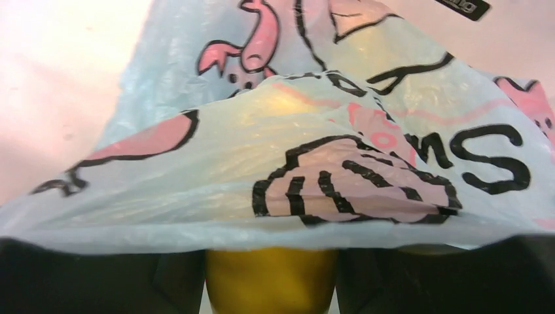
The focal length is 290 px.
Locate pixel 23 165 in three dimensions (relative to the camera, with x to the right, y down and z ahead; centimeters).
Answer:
(-24.4, 0.9, 27.2)

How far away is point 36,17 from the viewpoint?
1.015 ft

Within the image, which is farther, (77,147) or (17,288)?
(77,147)

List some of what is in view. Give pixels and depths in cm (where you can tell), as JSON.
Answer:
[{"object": "bag", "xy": [315, 150]}, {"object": "lemon", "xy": [271, 284], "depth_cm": 8.3}]

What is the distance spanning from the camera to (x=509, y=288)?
3.5cm

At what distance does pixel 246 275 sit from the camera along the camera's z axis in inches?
3.30

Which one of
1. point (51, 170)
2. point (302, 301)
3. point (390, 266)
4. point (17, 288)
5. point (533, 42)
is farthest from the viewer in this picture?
point (51, 170)

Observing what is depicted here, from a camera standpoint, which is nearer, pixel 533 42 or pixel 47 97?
pixel 533 42

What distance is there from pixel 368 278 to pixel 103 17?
1.183ft

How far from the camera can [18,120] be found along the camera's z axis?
0.283 metres

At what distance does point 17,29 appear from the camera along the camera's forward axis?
0.308 m

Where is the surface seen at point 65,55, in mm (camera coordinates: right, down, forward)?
(-222, -107, 297)

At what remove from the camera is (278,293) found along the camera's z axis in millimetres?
83

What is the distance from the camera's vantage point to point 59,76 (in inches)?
11.47

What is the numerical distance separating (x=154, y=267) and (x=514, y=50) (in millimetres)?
226

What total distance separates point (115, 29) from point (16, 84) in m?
0.116

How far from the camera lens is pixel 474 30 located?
0.177 metres

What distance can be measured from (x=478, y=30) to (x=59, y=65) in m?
0.373
